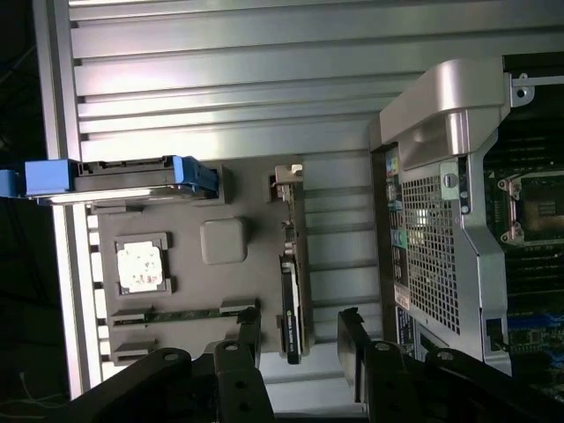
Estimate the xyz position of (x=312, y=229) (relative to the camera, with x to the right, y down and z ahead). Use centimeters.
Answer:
(3.4, 1.5, 37.4)

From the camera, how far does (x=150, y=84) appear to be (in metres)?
0.37

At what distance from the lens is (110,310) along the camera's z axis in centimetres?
36.4

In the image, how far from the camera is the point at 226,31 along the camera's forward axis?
0.36 metres

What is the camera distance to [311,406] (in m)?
0.38

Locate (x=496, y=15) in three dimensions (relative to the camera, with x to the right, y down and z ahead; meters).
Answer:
(0.232, -0.216, 0.369)

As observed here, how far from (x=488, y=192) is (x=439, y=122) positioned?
0.17 meters

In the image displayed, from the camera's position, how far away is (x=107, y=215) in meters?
0.36

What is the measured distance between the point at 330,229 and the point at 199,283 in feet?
0.49

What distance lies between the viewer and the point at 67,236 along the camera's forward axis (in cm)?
36.9

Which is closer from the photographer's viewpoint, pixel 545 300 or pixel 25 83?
pixel 545 300

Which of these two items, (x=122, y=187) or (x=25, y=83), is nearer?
(x=122, y=187)

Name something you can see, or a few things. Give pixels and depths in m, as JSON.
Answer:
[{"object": "holder", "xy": [195, 290], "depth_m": 0.366}, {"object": "gpu", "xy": [291, 273], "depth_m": 0.291}]

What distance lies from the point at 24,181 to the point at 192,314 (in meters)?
0.20

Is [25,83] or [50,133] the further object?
[25,83]

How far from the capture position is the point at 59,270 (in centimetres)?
37.0

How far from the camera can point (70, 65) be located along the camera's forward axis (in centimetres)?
36.6

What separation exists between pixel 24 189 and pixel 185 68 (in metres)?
0.21
